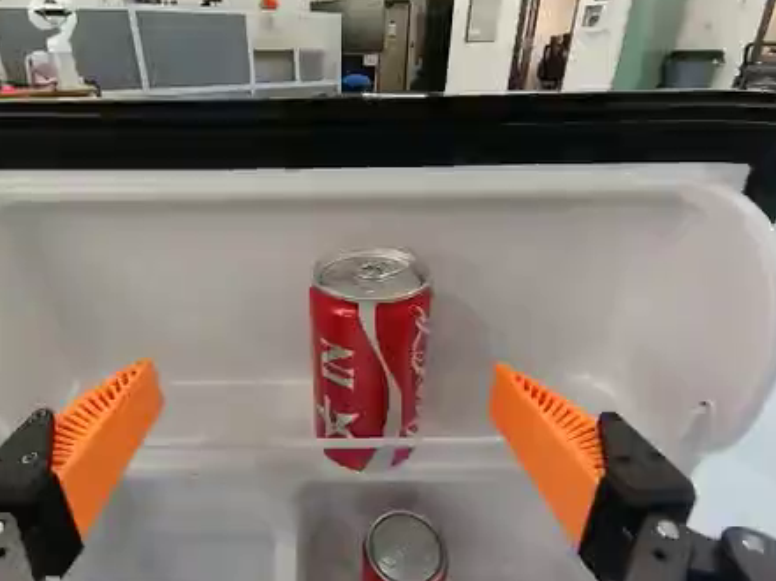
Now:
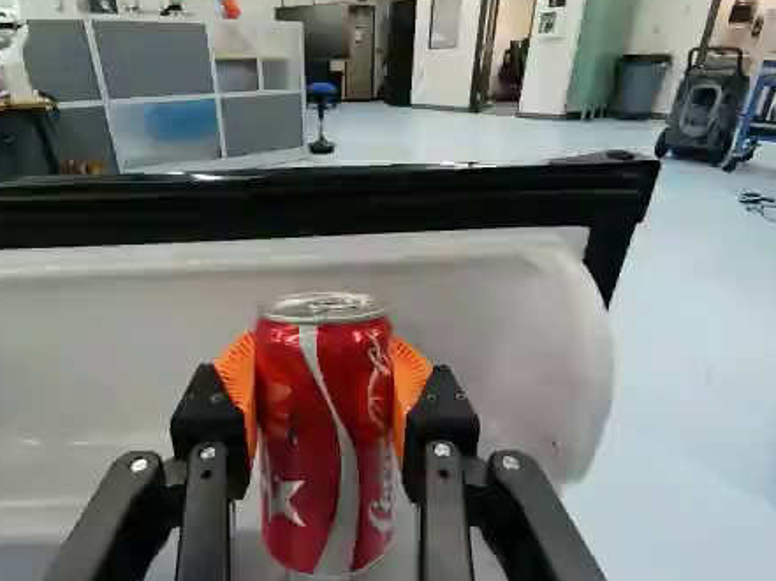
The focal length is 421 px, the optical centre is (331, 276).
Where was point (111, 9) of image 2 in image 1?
[154, 0]
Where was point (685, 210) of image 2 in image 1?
hidden
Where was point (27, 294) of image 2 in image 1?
[133, 220]
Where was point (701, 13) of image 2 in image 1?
[756, 8]
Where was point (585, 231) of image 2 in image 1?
[744, 169]
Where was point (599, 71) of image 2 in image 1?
[645, 67]
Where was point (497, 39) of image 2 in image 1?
[537, 34]
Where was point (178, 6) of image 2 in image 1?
out of view
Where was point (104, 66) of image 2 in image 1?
[146, 55]
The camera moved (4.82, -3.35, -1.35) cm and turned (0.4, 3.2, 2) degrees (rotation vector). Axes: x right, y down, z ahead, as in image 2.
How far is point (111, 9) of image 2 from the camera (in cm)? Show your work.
Match in image 1: (154, 0)
Lens distortion: small
With the camera's turn undone = (154, 0) rotated by (-0.4, -3.2, -2) degrees = (117, 4)
Shift in x = 117 - 111 = 6 px, too small to triangulate
Estimated depth: about 295.7 cm
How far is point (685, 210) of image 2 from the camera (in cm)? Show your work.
Match in image 1: hidden, so can't triangulate
Estimated depth: about 261.9 cm
